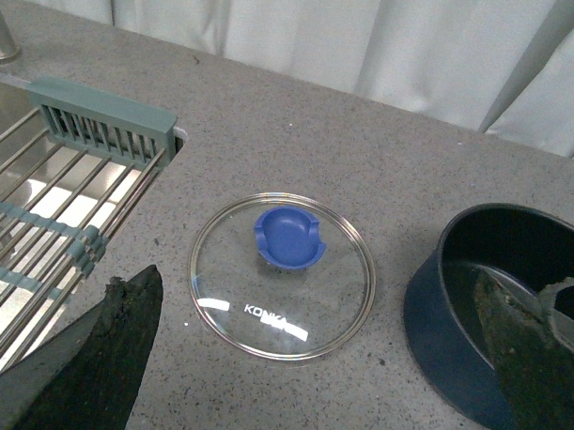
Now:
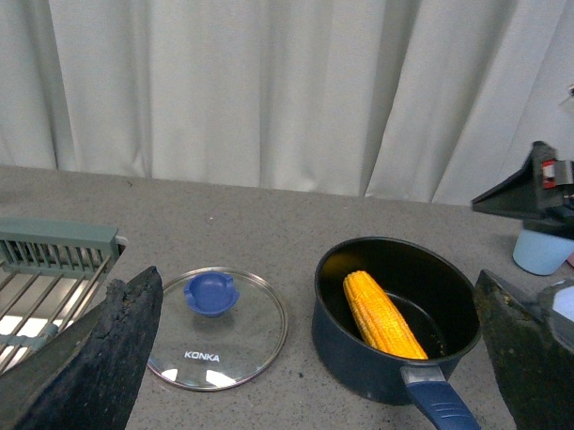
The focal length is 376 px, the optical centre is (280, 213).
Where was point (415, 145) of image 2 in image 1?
out of view
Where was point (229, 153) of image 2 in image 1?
[327, 42]
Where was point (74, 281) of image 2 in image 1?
[123, 167]
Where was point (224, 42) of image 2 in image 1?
out of view
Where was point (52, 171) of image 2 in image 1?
[107, 26]
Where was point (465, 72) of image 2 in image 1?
out of view
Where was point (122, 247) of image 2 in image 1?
[180, 141]
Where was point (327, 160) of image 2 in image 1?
[455, 75]
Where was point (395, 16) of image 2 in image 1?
out of view
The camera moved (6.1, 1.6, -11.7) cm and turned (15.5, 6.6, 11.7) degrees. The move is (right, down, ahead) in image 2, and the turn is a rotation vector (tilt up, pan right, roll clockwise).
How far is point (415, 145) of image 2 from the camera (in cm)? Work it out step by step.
Match in image 1: out of view, so can't triangulate
Depth by eye ~ 63.9 cm
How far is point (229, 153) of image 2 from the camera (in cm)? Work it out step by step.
Match in image 1: (327, 42)
Lens distortion: small
Without the rotation = (327, 42) rotated by (-15.5, -6.6, -11.7) degrees = (259, 152)
Parallax in x = 259 - 229 = 30 px
Pixels from centre = 259 - 280 = -21 px
Depth = (focal length * move right - pixels from centre * move ahead) / parallax = (376 * 6.1 - (-21) * (-11.7)) / 30 = (2293.6 - 245.7) / 30 = 2047.9 / 30 = 68.3 cm
